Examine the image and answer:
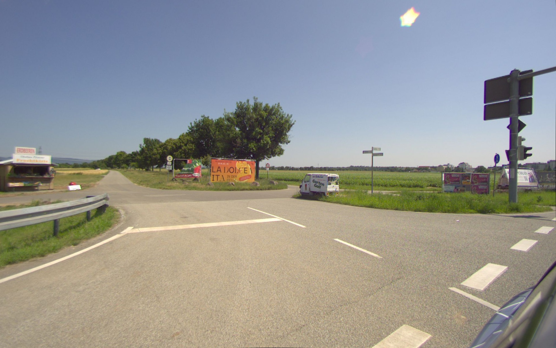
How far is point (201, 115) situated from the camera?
59.6 metres

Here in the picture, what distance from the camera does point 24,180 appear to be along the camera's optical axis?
23534 millimetres

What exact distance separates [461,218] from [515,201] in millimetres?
6652

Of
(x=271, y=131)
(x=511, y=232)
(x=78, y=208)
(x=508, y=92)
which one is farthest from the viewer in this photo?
(x=271, y=131)

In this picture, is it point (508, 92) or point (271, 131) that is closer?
point (508, 92)

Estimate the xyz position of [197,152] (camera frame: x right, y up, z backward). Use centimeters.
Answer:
(-1670, 384, -6207)

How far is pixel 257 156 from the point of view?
40.0 metres

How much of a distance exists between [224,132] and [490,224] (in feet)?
105

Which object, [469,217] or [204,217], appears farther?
[469,217]

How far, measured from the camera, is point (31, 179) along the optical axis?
23.9m

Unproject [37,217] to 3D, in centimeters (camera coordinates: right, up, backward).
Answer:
(-447, -84, -543)

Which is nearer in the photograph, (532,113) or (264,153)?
(532,113)

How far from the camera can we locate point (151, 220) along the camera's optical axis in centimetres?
872

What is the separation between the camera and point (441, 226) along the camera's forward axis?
8.36m

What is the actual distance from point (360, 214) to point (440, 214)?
3.07 metres

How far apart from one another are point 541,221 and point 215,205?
1167cm

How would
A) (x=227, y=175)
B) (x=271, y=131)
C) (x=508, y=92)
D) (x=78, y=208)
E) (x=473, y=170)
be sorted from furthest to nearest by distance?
(x=271, y=131) → (x=227, y=175) → (x=473, y=170) → (x=508, y=92) → (x=78, y=208)

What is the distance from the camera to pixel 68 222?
26.4 feet

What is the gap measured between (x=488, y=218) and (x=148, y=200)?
14.7 meters

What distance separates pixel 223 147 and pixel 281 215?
31132 millimetres

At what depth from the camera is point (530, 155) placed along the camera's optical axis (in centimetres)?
1363

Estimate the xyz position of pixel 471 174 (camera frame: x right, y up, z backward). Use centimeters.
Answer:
(1556, -25, -2271)

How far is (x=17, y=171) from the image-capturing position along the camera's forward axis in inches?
977
